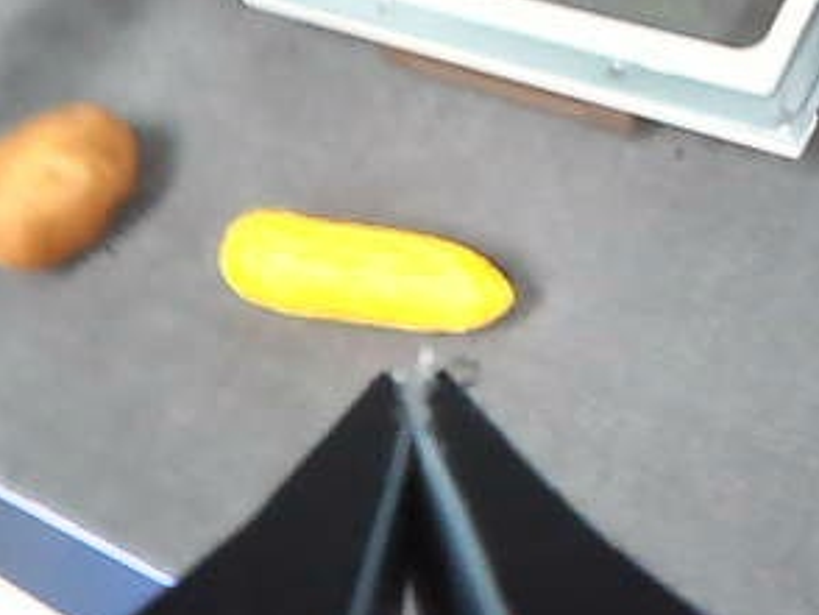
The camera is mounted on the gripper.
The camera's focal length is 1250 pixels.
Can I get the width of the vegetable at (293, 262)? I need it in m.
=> The vegetable at (293, 262): about 0.040 m.
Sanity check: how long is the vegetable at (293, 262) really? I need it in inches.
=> Looks like 5.2 in.
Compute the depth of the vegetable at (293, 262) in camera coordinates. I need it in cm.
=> Depth: 53.6 cm.
